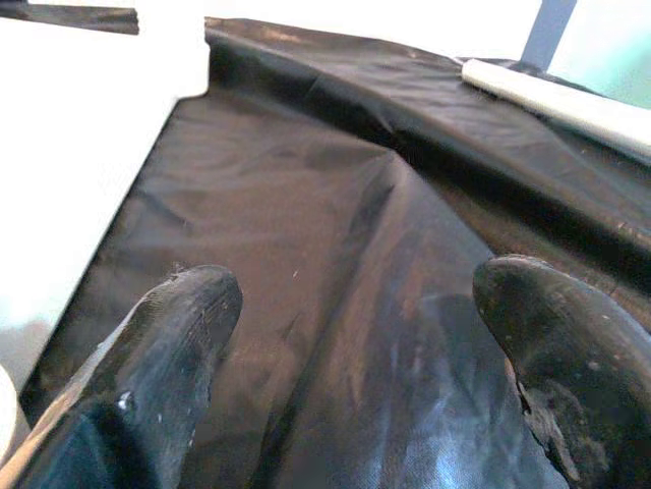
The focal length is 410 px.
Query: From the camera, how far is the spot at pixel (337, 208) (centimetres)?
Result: About 21.6 centimetres.
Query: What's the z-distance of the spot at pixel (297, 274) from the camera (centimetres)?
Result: About 17.0 centimetres.
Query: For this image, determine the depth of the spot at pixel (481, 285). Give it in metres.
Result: About 0.100 metres.
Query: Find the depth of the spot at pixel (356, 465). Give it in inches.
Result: About 3.9 inches.
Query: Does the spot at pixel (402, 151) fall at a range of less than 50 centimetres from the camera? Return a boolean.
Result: True
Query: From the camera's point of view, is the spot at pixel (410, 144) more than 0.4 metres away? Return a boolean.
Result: False
